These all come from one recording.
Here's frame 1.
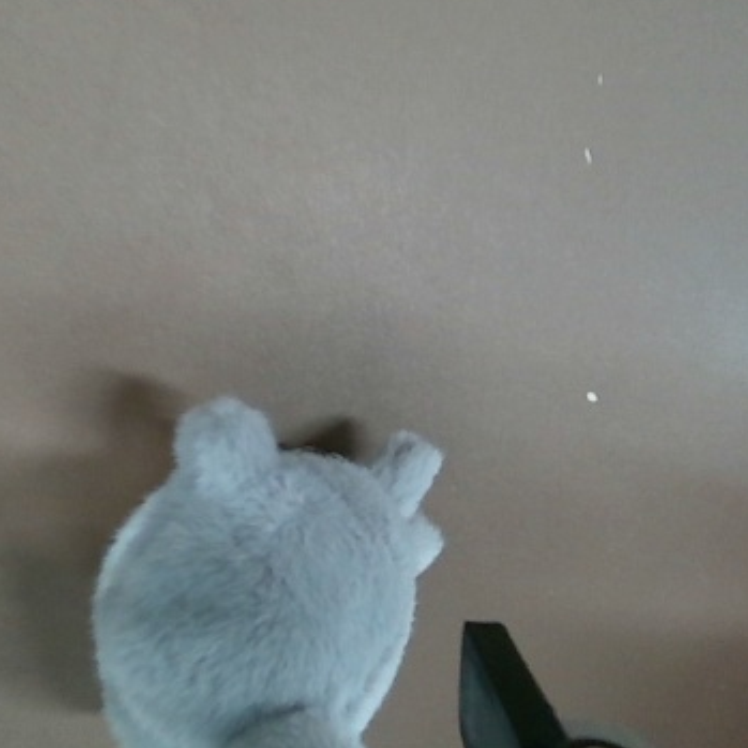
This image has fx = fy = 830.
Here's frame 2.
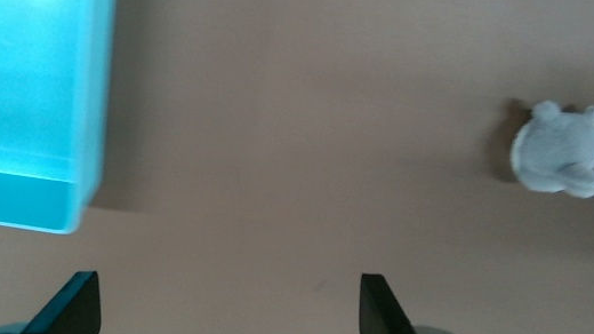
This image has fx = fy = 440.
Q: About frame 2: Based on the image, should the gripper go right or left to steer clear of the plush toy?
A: left
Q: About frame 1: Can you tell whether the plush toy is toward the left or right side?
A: left
